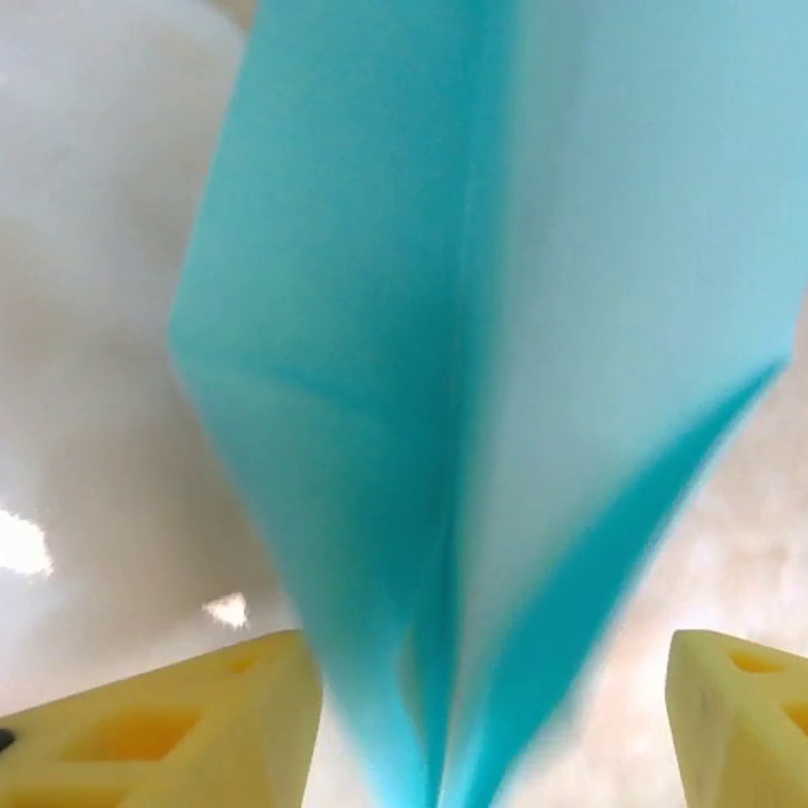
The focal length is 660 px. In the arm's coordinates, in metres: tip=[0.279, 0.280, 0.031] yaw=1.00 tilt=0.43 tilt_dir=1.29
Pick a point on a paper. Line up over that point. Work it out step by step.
Paper: at (509, 236)
Spot straight below the gripper: (436, 570)
Offset right in the picture ≈ 0.014 m
Offset up in the picture ≈ 0.056 m
Picture right, in the arm's axes = (cos(yaw), sin(yaw)) = (cos(1.00), sin(1.00)) = (0.540, 0.841)
Picture up, in the arm's axes = (-sin(yaw), cos(yaw)) = (-0.841, 0.540)
Move = offset right × picture right + offset up × picture up = 0.014 × (0.540, 0.841) + 0.056 × (-0.841, 0.540) = (-0.040, 0.042) m
Goal = tip + move = (0.279, 0.280) + (-0.040, 0.042) = (0.239, 0.322) m
Length of the move = √((-0.040)² + 0.042²) = 0.058 m
Lined up before moving (within 0.02 m)? 0.058 ≥ 0.02, so no
